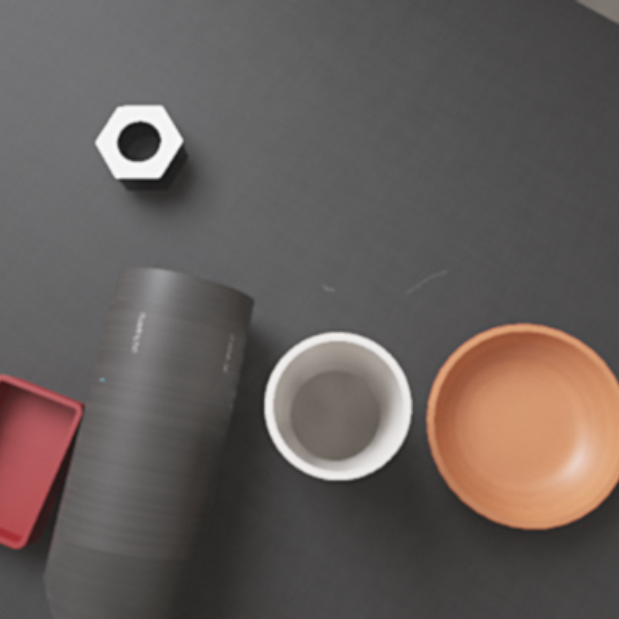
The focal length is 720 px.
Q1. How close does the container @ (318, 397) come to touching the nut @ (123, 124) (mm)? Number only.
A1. 125

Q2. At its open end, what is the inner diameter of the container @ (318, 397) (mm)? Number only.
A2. 50

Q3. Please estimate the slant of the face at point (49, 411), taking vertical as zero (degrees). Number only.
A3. 90

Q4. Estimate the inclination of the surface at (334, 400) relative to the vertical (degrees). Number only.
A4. 90

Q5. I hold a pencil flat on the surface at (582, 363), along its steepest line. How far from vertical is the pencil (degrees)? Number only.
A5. 38

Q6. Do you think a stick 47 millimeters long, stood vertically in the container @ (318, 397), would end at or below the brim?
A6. yes

